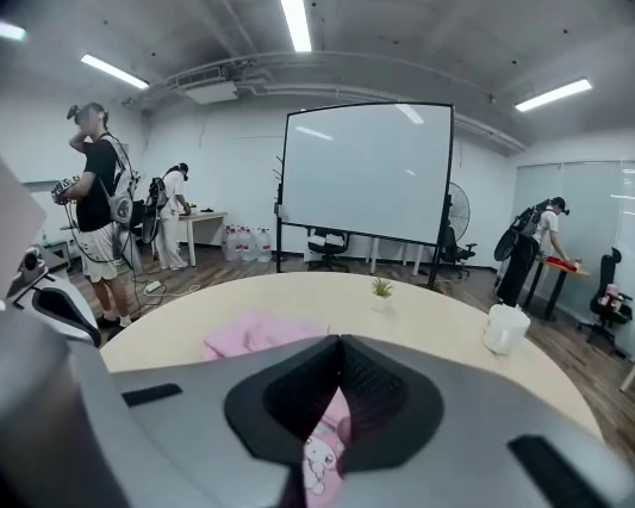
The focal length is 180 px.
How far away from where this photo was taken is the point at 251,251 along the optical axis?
3.03 m

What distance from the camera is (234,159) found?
298.5 centimetres

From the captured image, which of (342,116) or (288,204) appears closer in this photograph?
(342,116)

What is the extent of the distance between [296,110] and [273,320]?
351.4 cm

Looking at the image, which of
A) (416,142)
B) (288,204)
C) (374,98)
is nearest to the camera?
(416,142)

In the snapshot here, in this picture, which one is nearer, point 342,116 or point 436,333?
point 436,333

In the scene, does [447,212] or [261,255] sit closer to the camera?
[447,212]

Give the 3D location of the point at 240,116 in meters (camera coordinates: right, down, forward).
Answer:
(-1.520, -2.536, 2.775)

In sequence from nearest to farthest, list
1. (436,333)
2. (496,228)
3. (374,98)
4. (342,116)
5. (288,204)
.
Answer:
1. (436,333)
2. (342,116)
3. (288,204)
4. (374,98)
5. (496,228)

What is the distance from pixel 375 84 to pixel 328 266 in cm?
327.2

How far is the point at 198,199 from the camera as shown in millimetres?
3246

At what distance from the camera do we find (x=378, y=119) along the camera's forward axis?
36.75 inches

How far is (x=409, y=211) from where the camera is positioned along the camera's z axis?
99.7 centimetres

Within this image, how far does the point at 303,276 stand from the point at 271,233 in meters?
2.68

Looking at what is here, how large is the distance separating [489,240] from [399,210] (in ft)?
11.48

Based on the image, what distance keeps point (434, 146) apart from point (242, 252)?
9.748 feet

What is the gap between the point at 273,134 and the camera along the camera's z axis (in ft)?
9.22

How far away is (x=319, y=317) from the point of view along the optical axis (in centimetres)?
43.9

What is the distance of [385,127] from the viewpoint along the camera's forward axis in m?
0.93

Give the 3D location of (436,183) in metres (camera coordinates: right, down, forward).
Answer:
(0.694, -0.422, 0.875)

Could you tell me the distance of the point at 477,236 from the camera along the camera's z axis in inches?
109.60

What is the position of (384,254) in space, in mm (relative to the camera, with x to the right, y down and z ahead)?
(1247, 15, 3210)

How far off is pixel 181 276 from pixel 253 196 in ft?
5.76
